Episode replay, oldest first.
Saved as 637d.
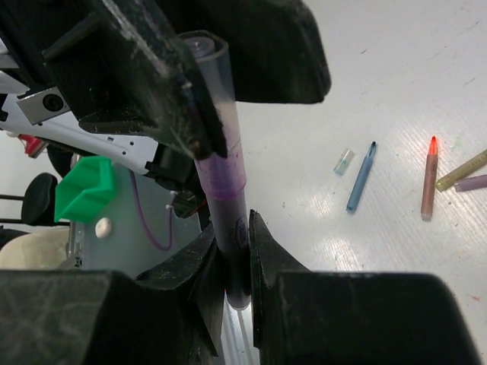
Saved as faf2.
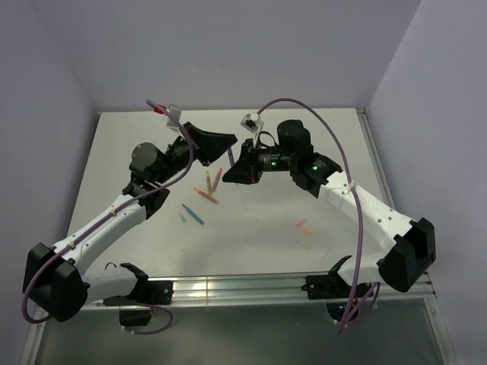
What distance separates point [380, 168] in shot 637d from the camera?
410 mm

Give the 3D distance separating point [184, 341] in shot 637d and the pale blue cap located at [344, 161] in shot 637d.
415 mm

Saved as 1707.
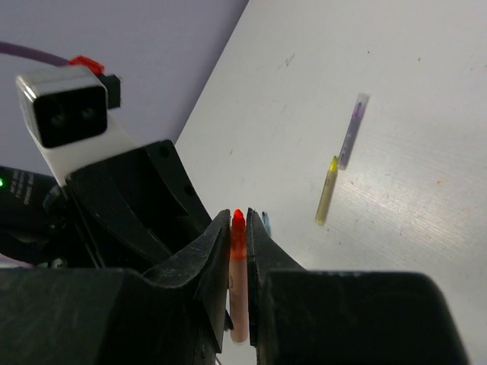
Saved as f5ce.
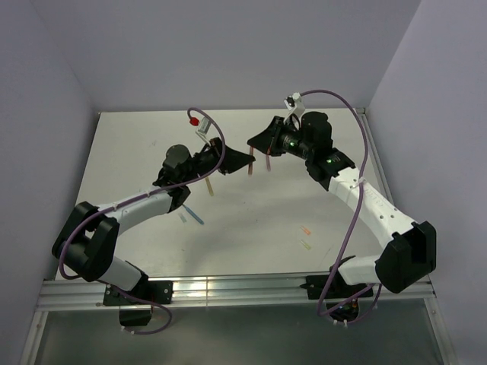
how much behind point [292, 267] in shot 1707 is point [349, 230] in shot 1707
328 mm

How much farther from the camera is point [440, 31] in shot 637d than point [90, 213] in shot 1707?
251 mm

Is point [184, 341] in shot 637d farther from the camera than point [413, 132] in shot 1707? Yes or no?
no

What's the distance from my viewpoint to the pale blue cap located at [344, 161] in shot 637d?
444 mm

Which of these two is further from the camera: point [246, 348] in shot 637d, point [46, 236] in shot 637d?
point [46, 236] in shot 637d

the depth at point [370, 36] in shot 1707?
480 mm

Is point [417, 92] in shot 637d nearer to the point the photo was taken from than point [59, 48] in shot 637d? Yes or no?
no

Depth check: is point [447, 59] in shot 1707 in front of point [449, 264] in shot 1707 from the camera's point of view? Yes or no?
no

